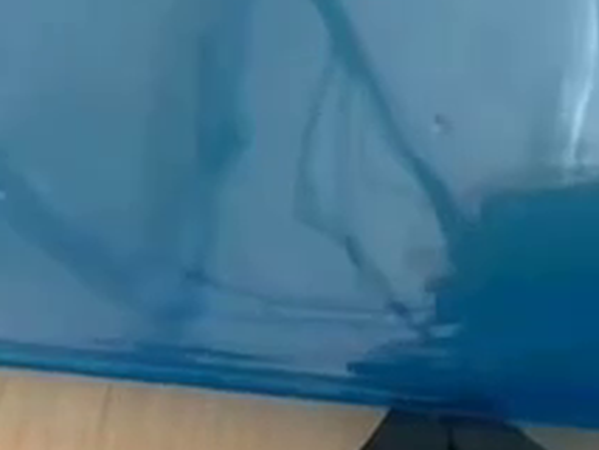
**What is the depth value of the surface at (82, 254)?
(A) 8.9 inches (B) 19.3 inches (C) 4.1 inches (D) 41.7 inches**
(C)

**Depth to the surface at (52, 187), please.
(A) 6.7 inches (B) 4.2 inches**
(B)

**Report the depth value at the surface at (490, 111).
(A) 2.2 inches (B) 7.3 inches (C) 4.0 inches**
(C)

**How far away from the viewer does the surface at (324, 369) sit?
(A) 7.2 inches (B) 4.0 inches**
(B)

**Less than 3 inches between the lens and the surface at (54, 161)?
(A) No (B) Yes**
(A)

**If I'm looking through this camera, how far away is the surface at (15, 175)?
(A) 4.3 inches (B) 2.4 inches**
(A)

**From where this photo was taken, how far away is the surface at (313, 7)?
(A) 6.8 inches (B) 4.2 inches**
(B)

